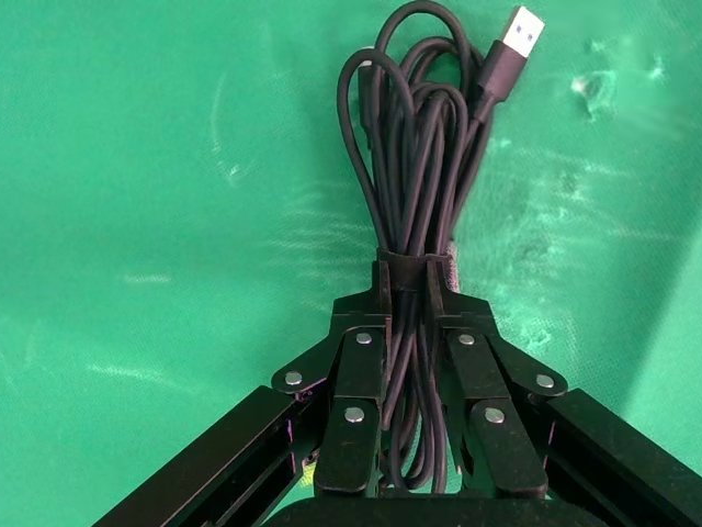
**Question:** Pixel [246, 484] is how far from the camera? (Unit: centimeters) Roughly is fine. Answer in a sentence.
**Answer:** The distance between the lens and pixel [246, 484] is 9 centimeters.

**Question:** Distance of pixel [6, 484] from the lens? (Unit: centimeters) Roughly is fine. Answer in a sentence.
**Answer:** The estimated depth of pixel [6, 484] from the camera is 21 centimeters.

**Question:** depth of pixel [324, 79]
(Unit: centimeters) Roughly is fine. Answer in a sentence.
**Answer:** Pixel [324, 79] has a depth from the camera of 17 centimeters.

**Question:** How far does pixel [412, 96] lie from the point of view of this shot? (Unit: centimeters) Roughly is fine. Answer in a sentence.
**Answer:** Relative to the camera, pixel [412, 96] sits at a depth of 15 centimeters.

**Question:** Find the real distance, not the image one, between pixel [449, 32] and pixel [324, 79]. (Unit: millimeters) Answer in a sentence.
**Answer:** The direct distance between pixel [449, 32] and pixel [324, 79] works out to 45 millimeters.

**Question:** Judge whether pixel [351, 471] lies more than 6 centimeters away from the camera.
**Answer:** Yes

